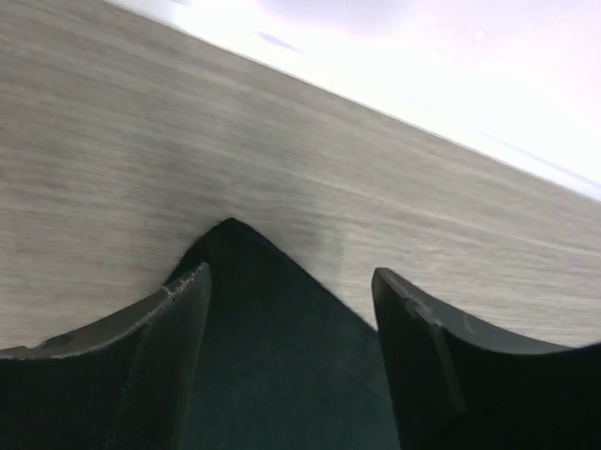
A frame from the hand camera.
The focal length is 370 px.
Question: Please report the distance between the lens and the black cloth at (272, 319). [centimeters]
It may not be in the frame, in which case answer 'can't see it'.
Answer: 16.8

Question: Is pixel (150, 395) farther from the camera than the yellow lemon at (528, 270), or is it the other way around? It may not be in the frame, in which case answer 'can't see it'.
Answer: can't see it

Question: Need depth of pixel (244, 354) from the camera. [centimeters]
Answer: 16.3

